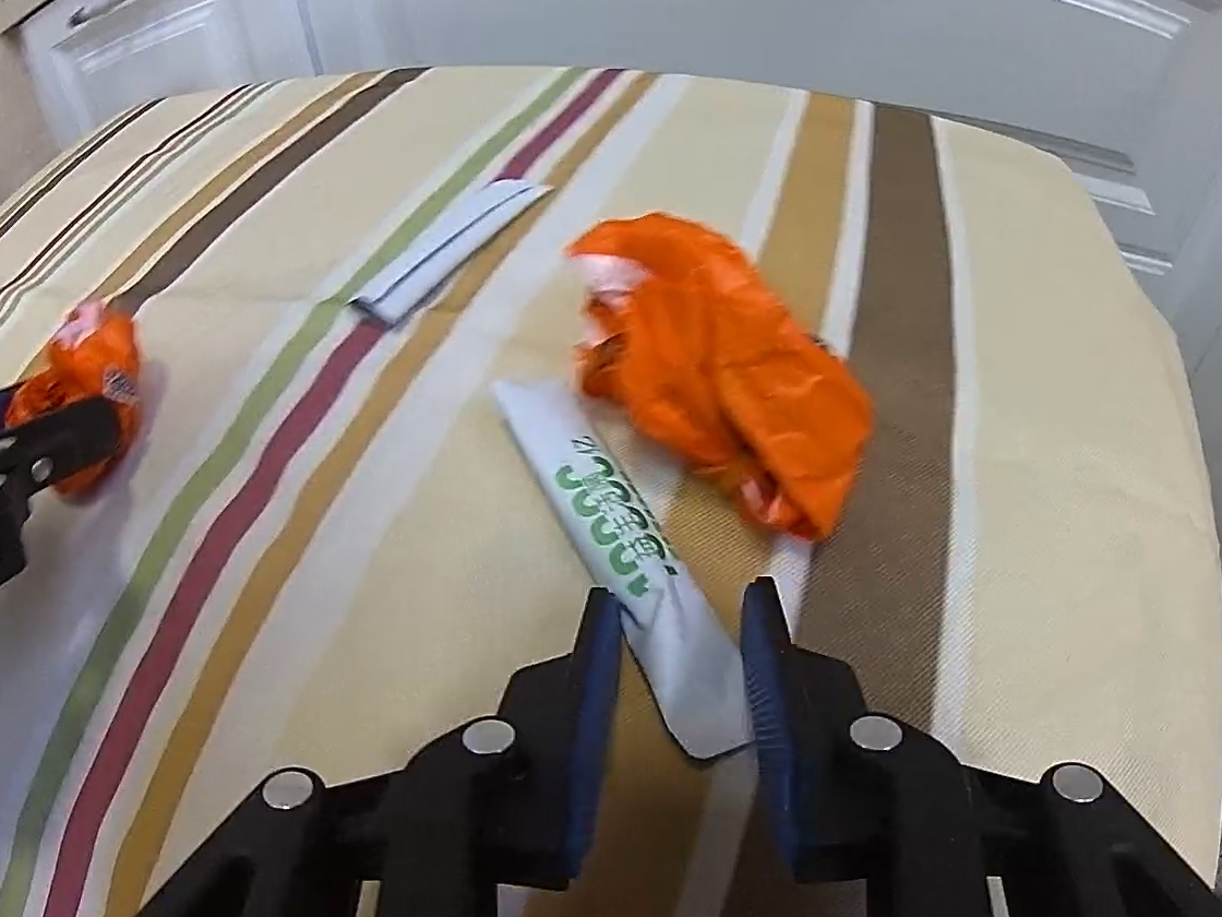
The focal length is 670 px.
Planning a pinch grasp on the orange plastic bag located at (709,362): how wide is it?
Answer: about 4 cm
I want to know how far the orange plastic bag located at (709,362) is from the camera.
Answer: about 12 cm
Depth reading at the striped cloth?
Answer: about 13 cm
